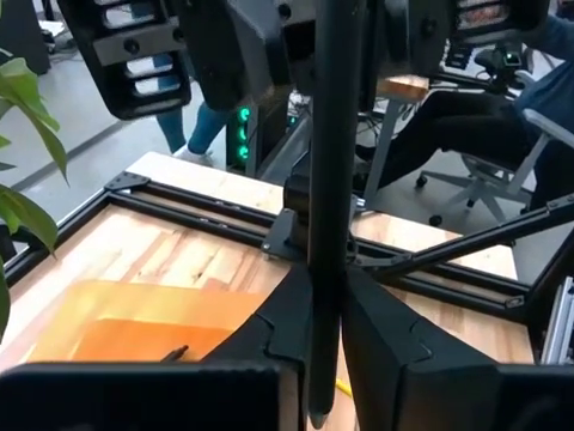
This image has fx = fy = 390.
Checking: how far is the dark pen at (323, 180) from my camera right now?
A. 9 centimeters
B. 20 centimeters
A. 9 centimeters
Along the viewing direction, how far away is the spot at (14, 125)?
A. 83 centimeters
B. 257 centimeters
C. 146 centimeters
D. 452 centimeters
B. 257 centimeters
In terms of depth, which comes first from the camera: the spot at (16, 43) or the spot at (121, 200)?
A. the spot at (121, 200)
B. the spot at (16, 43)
A. the spot at (121, 200)
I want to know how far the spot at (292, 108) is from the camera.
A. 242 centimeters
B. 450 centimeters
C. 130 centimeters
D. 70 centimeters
A. 242 centimeters
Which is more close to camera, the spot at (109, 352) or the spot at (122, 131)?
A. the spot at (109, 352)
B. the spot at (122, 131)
A. the spot at (109, 352)
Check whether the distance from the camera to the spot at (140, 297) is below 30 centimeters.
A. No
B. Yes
A. No
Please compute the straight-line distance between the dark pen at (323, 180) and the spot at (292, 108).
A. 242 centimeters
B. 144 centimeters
A. 242 centimeters
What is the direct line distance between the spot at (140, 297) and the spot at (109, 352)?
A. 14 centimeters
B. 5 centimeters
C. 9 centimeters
C. 9 centimeters
